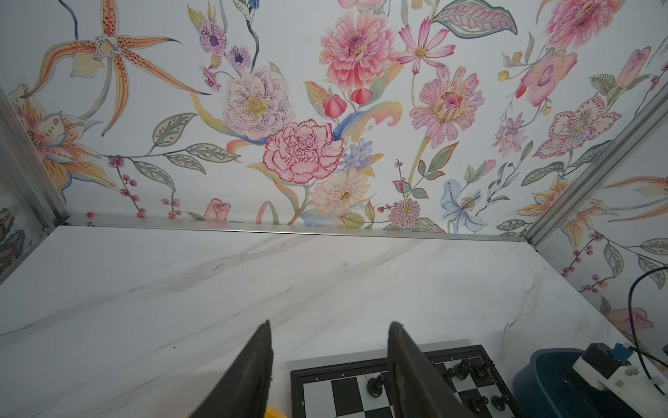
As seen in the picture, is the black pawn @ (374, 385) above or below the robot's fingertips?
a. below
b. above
a
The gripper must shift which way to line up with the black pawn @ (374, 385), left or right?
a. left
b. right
b
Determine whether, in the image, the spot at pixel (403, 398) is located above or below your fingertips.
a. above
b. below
b
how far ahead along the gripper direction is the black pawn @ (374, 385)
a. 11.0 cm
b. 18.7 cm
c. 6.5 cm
a
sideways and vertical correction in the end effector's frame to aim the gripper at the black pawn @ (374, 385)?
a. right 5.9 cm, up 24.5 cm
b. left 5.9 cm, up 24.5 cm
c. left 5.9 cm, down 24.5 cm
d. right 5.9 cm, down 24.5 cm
d
